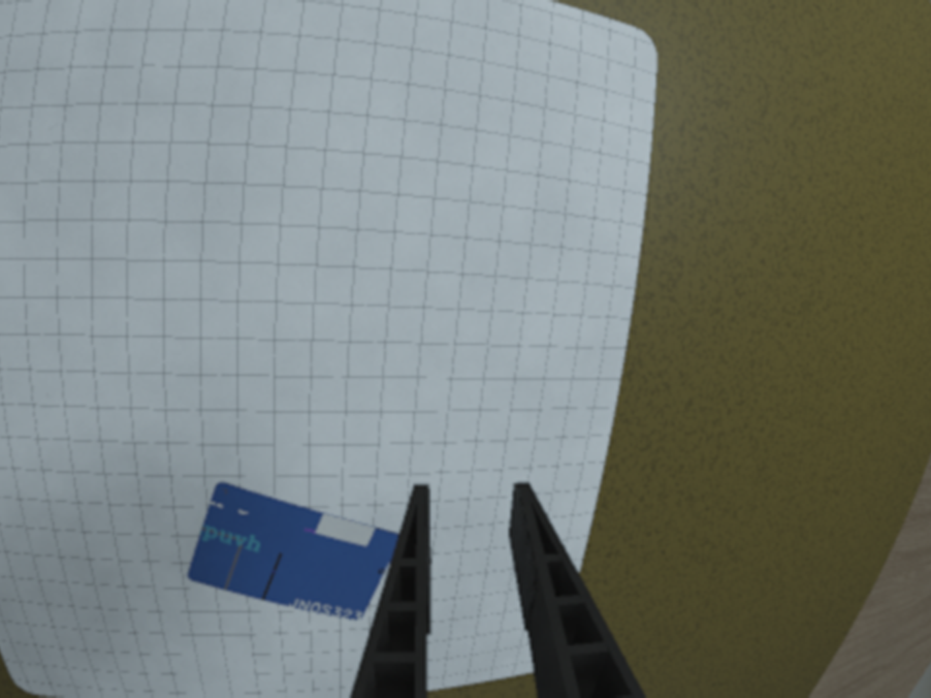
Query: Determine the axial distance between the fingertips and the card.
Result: 3 inches along the approach axis.
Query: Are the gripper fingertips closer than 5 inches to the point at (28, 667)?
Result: No.
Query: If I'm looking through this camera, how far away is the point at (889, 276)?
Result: I'd estimate 13 inches.
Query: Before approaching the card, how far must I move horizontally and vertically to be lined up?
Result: 3 inches left and 4 inches down to line up with the card.
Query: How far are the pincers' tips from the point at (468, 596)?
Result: roughly 7 inches
